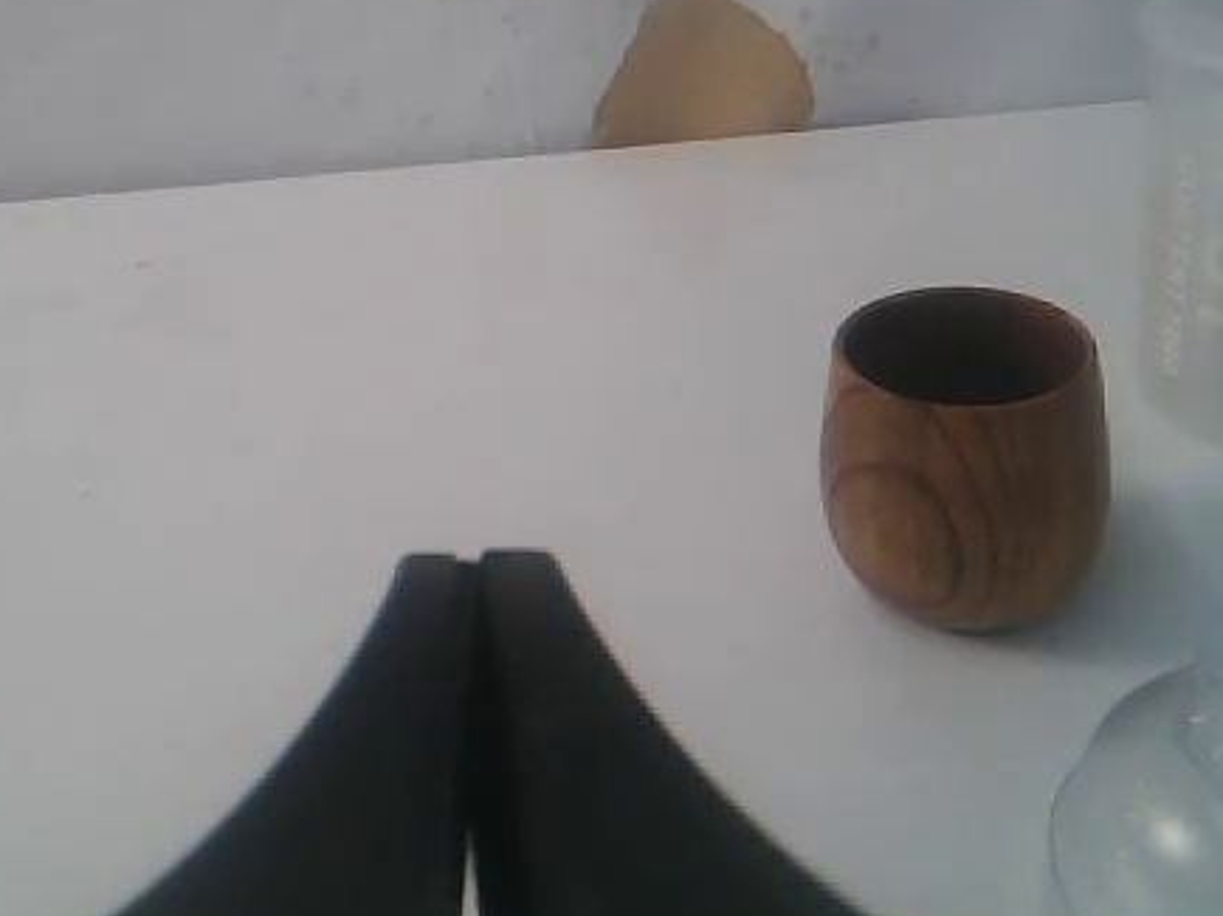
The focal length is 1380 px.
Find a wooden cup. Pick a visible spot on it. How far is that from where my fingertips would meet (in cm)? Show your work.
Where the fingertips would meet: pixel (471, 629), depth ≈ 12.0 cm
Wooden cup: pixel (967, 421), depth ≈ 34.4 cm
Ahead = object depth - fingertip depth = 34.4 - 12.0 = 22.4 cm
Right of the fingertips ≈ 12.6 cm
Down from the fingertips ≈ 0.8 cm
Distance = √(ahead² + right² + down²) = √(22.4² + 12.6² + 0.8²) = 25.7 cm
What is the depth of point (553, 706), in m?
0.089
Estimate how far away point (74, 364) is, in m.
0.579
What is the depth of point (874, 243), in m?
0.586
